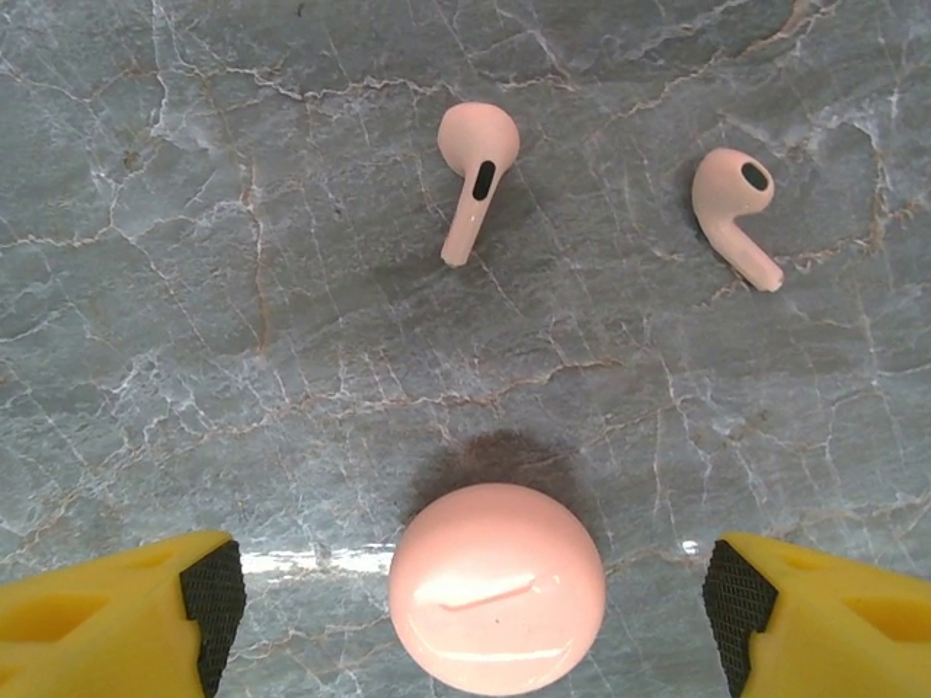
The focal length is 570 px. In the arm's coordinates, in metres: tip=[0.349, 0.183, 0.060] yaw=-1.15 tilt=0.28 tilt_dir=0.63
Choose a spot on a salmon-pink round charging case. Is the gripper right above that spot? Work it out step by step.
Salmon-pink round charging case: at (496, 580)
Going straight down, the gripper lands at: (482, 469)
Error right in the picture ≈ 0.003 m
Error up in the picture ≈ -0.020 m
Picture right, in the arm's axes = (cos(yaw), sin(yaw)) = (cos(-1.15), sin(-1.15)) = (0.408, -0.913)
Picture up, in the arm's axes = (-sin(yaw), cos(yaw)) = (0.913, 0.408)
Move = error right · picture right + error up · picture up = 0.003 · (0.408, -0.913) + (-0.020) · (0.913, 0.408) = (-0.017, -0.011) m
New position = tip + move = (0.349, 0.183) + (-0.017, -0.011) = (0.332, 0.172) m
Distance to move = √((-0.017)² + (-0.011)²) = 0.02025 m
Lined up (within 0.02 m)? 0.02025 ≥ 0.02, so no
